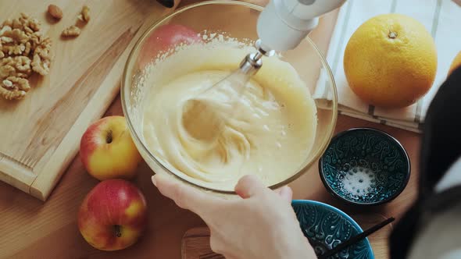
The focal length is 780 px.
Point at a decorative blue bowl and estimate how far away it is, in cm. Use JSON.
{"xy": [365, 167], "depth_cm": 82.3}
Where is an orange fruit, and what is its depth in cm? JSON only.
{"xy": [391, 61], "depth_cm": 78.2}
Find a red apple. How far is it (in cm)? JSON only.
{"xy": [112, 215], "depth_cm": 75.2}
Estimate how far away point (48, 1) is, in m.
0.864
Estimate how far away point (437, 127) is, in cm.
46.6
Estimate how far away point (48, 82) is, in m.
0.828
